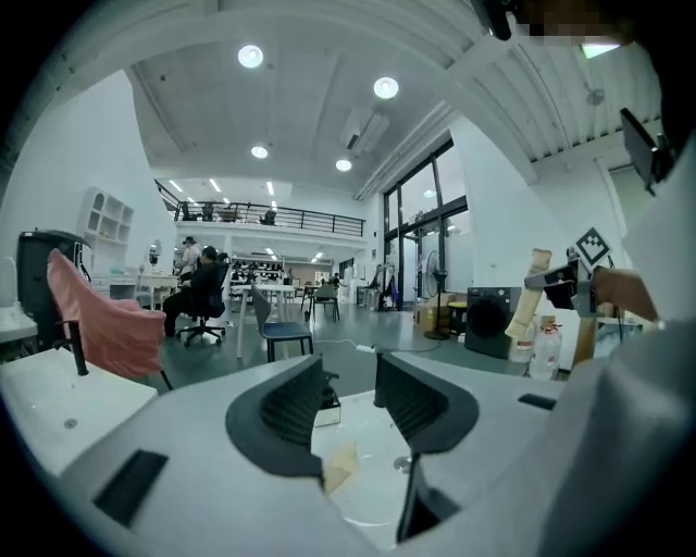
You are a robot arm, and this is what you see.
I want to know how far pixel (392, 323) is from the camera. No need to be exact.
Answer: about 3.3 m
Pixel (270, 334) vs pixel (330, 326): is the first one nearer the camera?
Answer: yes
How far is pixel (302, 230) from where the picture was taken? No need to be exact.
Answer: about 5.6 m
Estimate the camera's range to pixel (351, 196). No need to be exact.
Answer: about 6.7 m
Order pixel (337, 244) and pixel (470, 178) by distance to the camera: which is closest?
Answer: pixel (470, 178)
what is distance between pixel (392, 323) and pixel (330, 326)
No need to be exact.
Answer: about 1.3 m
